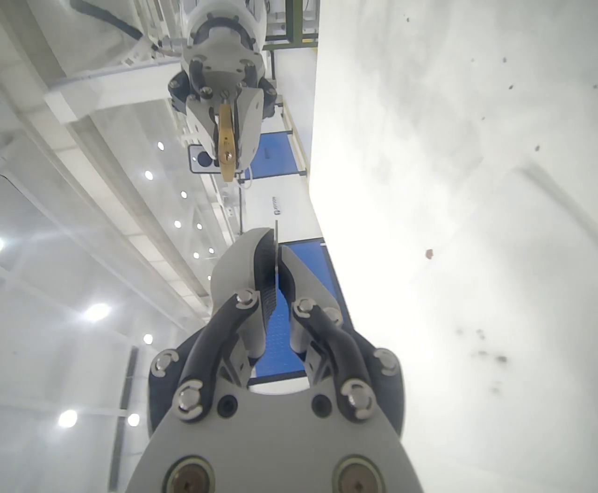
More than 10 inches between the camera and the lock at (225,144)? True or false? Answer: false
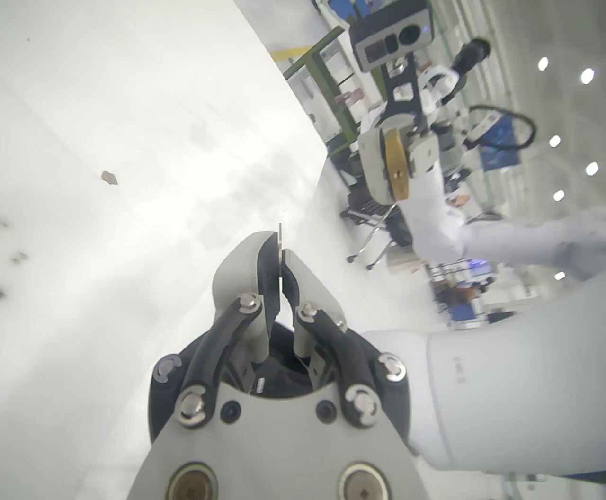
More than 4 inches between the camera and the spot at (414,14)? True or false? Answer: true
